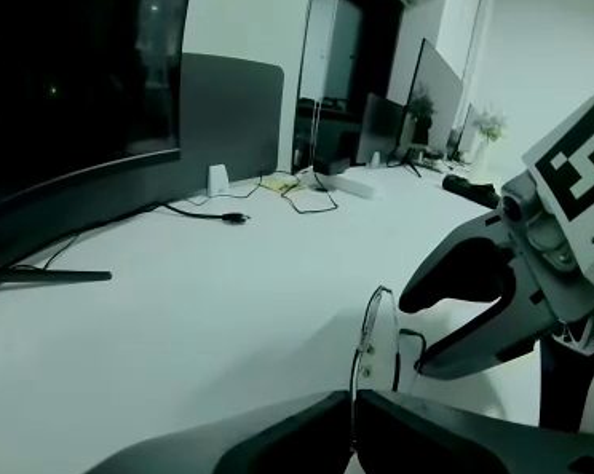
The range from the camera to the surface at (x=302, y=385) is 170 millimeters.
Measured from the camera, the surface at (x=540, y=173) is 94 millimeters away.
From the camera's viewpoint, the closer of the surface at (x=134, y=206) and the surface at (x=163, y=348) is the surface at (x=163, y=348).
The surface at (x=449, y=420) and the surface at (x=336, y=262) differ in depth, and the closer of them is the surface at (x=449, y=420).
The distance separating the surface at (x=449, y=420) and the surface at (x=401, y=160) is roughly 1176 millimeters.
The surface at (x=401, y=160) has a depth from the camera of 1057 millimeters.
